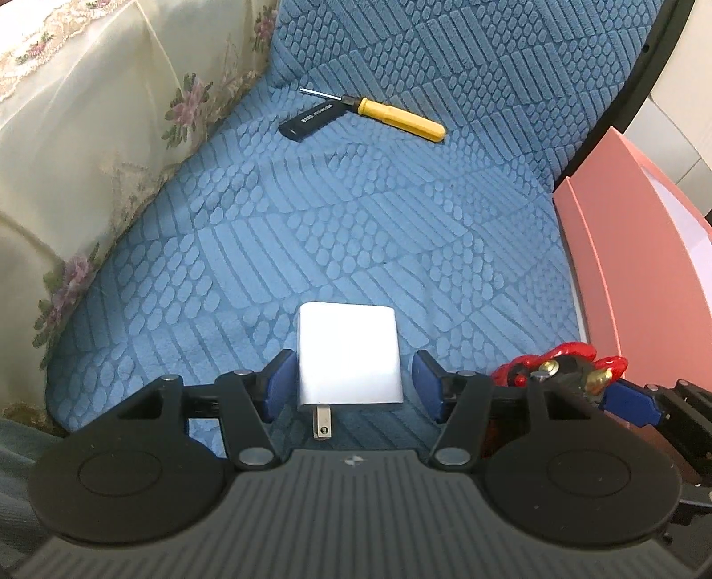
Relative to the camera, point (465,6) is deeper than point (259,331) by 3.6 centimetres.
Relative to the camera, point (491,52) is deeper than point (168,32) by 11.1 centimetres.
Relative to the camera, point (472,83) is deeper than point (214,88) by 5.9 centimetres.
